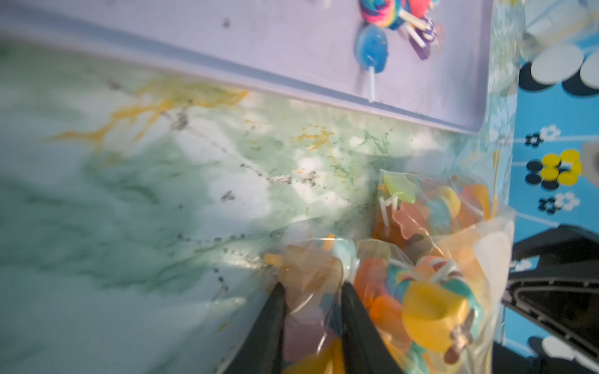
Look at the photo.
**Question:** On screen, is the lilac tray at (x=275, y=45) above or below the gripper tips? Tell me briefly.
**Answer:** The lilac tray at (x=275, y=45) appears above the gripper tips in the photo.

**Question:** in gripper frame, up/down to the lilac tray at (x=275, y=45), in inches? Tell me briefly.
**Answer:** I'd say 3.7 inches up.

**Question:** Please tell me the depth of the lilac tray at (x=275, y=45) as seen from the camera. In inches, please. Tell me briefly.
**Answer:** It's 3.4 inches away.

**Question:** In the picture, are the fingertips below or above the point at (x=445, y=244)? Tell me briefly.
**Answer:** In the picture, the fingertips are below the point at (x=445, y=244).

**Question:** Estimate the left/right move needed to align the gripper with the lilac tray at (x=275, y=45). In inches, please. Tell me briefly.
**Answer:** I'd say 0.6 inches left.

